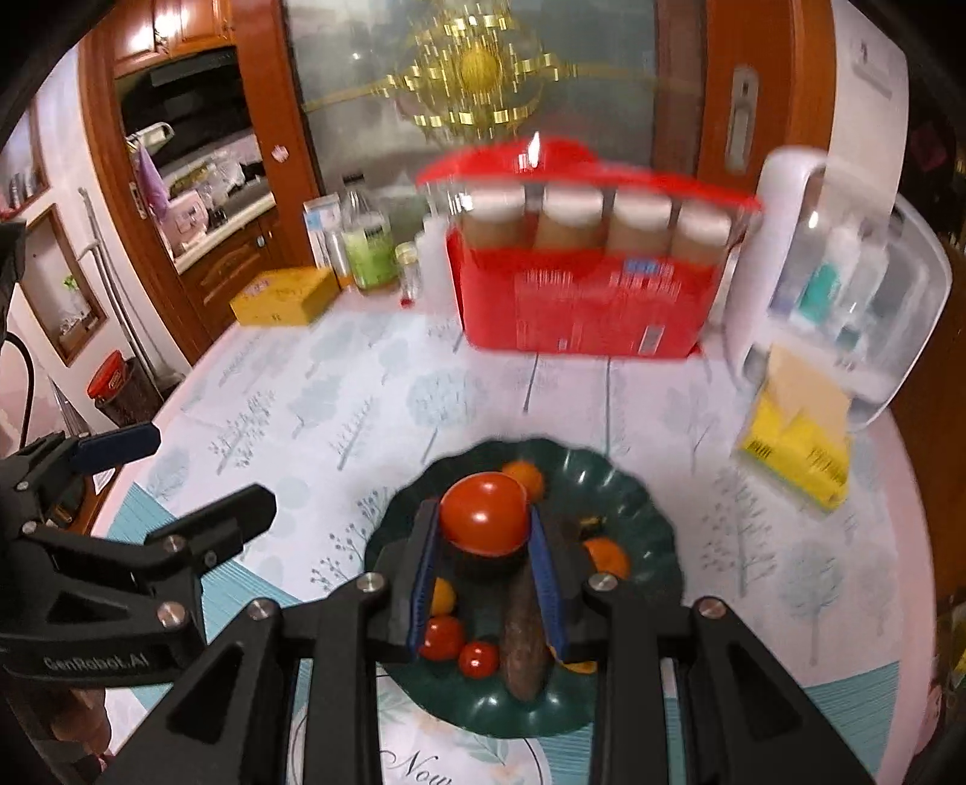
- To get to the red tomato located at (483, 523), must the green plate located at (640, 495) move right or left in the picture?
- left
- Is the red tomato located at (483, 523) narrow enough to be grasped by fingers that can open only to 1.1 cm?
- no
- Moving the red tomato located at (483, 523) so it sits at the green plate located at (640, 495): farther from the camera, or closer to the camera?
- farther
